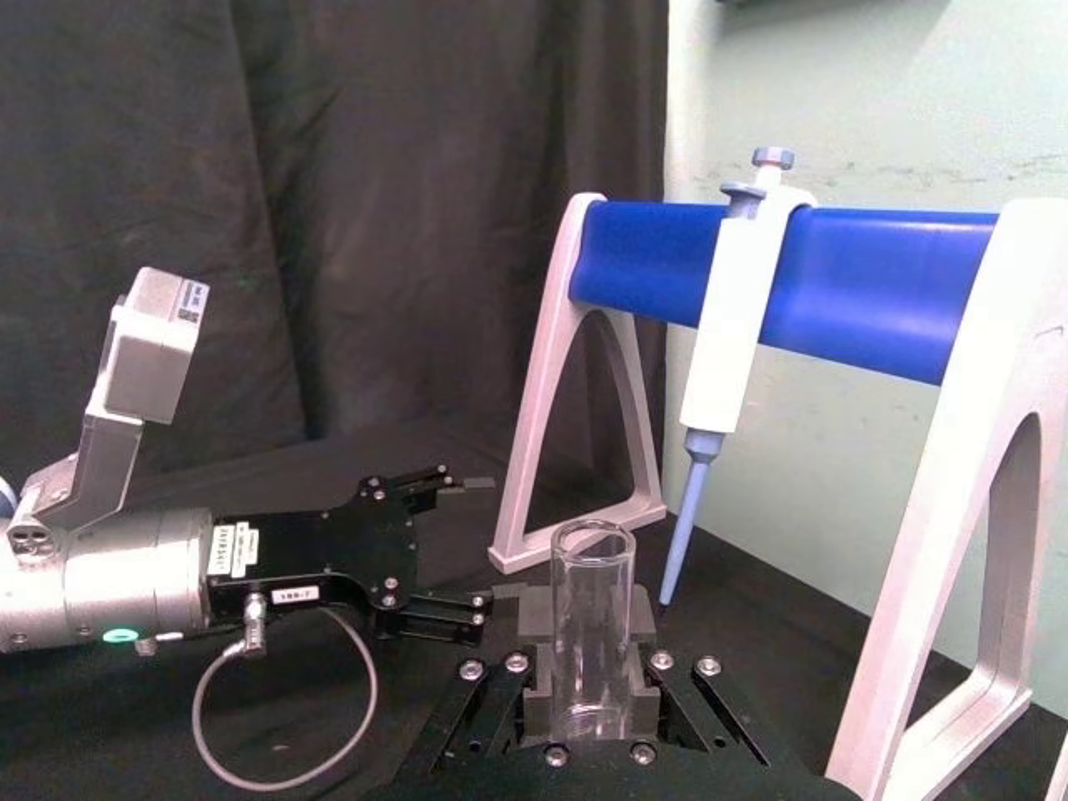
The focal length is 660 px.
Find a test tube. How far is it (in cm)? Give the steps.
Pixel: (603, 700)
Opposite edges: (554, 629), (628, 629)
Size in the image = 628 - 554 = 74 px
True size ≈ 1.5 cm
Depth = focal length * true size / size in the image = 660 * 1.5 / 74 = 13.4 cm
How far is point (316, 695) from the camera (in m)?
0.39
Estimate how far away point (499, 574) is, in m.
0.51
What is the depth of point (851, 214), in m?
0.30
